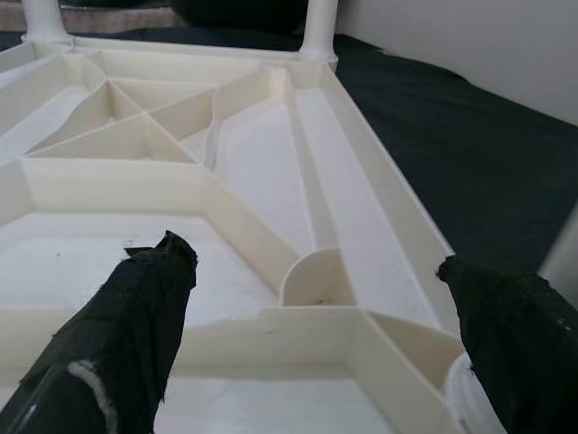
[INFO] pixel <113, 289> z distance from camera: 73 millimetres
[INFO] pixel <218, 224> distance from viewpoint: 220 millimetres
[INFO] camera distance difference pixel <395, 228> vs pixel <338, 386>: 80 millimetres
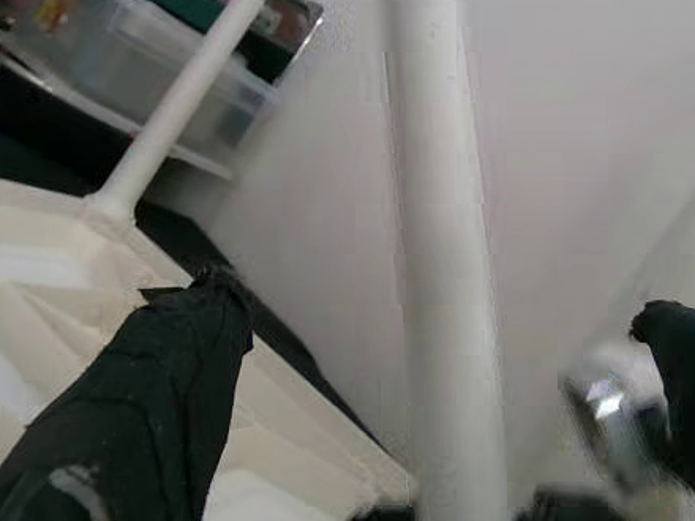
[INFO] pixel <168, 471> z distance from camera: 74 millimetres
[INFO] pixel <185, 404> distance from viewpoint: 77 millimetres
[INFO] camera distance difference pixel <234, 359> vs pixel <141, 453>: 31 millimetres
